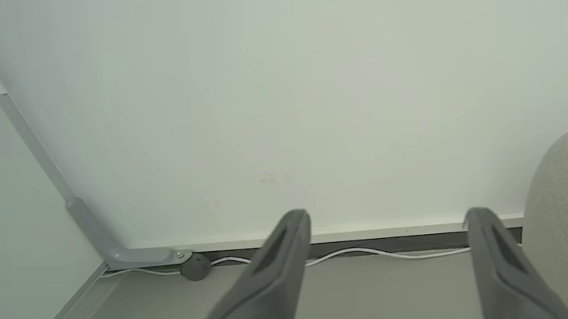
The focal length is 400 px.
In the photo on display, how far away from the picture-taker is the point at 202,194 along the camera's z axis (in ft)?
2.65

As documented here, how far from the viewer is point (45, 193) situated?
0.82 metres

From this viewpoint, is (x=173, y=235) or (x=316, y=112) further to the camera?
(x=173, y=235)

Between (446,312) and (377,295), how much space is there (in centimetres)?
12.2

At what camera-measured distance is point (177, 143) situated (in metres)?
0.76

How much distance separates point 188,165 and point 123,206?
0.19 metres

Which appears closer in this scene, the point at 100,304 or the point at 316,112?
the point at 316,112

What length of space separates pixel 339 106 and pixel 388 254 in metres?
0.30

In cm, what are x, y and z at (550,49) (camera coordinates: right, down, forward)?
(36.9, -15.7, 50.6)

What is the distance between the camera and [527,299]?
0.231ft

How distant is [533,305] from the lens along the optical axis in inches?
2.71

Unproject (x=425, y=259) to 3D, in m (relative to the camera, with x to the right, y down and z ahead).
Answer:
(0.259, 0.185, 0.697)

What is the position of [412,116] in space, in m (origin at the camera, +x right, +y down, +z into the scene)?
(0.202, -0.070, 0.615)

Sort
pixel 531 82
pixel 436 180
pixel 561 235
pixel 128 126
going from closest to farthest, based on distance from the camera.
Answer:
pixel 561 235, pixel 531 82, pixel 436 180, pixel 128 126

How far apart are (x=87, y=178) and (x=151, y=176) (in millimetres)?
132

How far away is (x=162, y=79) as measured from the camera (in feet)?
2.31

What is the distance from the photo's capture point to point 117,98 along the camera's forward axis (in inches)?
29.35

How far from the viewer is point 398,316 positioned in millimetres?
611

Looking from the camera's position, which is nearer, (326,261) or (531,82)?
(531,82)

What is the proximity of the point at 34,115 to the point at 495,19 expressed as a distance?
2.557 ft

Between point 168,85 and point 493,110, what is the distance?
51.8cm

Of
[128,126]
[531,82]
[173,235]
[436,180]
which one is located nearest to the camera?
[531,82]

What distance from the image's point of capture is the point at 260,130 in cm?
70.6
